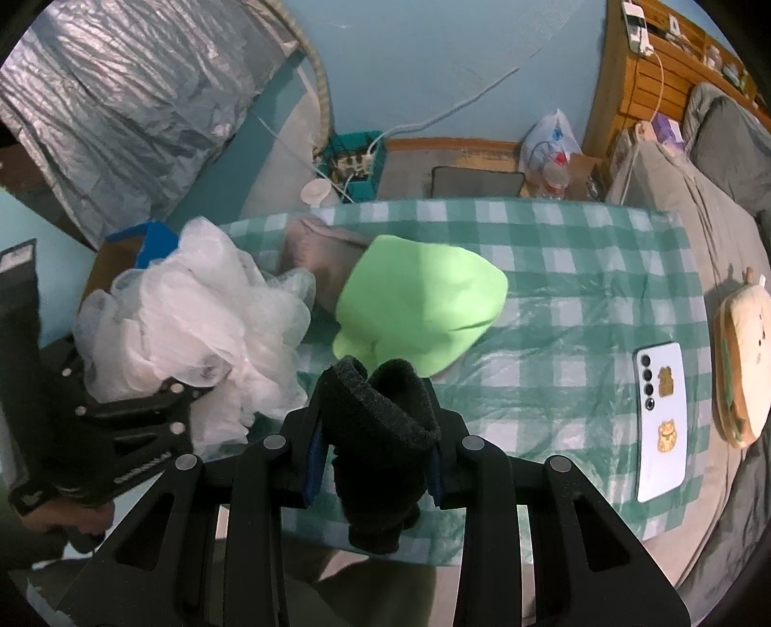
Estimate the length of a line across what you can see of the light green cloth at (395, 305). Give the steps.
Actual size ≈ 13.8 cm
Edge pixels: (340, 296), (492, 322)
Size in the image = √((492 - 340)² + (322 - 296)²) = 154 px
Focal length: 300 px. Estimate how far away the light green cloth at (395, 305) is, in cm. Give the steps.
Distance from the camera = focal length · actual size / size in the image = 300 · 13.8 / 154 = 26.9 cm
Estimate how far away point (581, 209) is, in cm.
27.1
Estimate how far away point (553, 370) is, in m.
0.235
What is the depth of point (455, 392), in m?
0.256
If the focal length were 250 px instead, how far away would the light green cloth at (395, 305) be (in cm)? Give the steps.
Distance from the camera = focal length · actual size / size in the image = 250 · 13.8 / 154 = 22.4 cm
